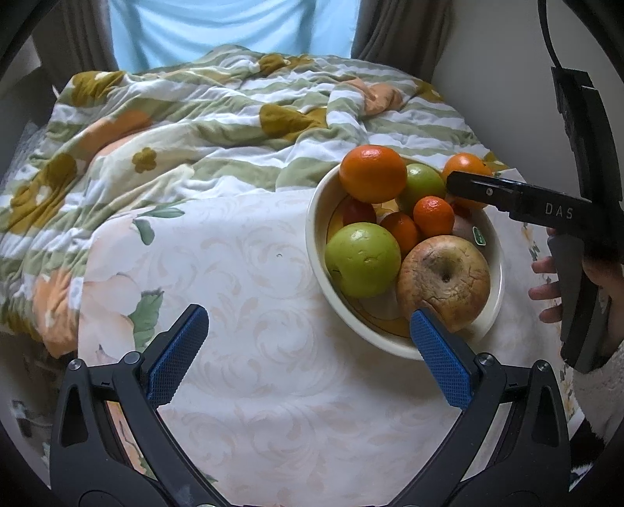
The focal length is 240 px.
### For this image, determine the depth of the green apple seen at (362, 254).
15 centimetres

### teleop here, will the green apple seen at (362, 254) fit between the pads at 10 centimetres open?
yes

